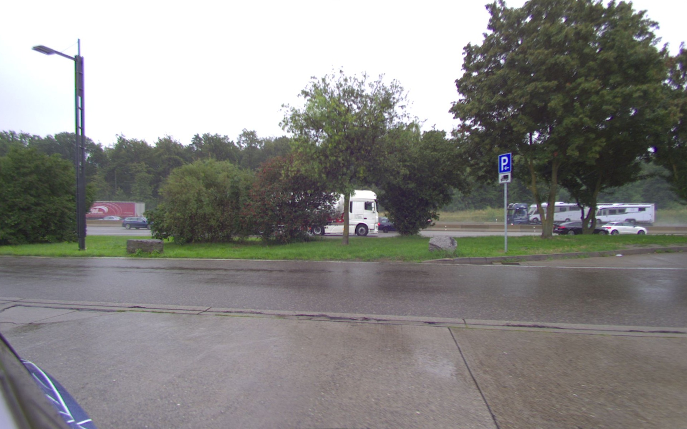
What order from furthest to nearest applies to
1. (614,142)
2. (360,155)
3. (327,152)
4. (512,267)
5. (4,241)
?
(4,241) > (614,142) > (360,155) > (327,152) > (512,267)

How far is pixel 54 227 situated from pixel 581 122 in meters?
25.8

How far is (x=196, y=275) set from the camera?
55.0 feet

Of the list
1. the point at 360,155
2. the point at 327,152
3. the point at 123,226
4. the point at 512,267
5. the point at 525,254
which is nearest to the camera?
the point at 512,267

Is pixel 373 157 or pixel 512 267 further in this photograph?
pixel 373 157

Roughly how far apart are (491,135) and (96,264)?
618 inches

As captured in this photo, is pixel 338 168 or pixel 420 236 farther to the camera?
pixel 420 236

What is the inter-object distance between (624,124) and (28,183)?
90.2 ft

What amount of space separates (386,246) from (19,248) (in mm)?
18130

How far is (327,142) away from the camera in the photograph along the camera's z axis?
13.5 m

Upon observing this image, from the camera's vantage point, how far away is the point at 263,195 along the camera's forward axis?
16.3 meters

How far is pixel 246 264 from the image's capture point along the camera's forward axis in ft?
36.3

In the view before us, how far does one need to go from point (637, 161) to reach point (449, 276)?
12.7 metres

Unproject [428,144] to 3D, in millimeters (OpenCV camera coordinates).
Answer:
(4396, -3227, 17306)

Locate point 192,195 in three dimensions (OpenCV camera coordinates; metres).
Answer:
(-6.44, -0.76, 15.77)

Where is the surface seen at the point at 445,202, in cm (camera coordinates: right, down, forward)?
(569, -54, 1892)

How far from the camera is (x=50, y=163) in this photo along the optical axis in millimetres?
19637

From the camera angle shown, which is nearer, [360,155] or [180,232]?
[360,155]

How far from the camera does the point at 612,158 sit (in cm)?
1590

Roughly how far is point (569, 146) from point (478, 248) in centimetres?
618

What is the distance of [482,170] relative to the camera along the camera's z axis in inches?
668

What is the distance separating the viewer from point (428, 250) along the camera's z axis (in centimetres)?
1181

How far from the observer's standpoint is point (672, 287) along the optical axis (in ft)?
22.1
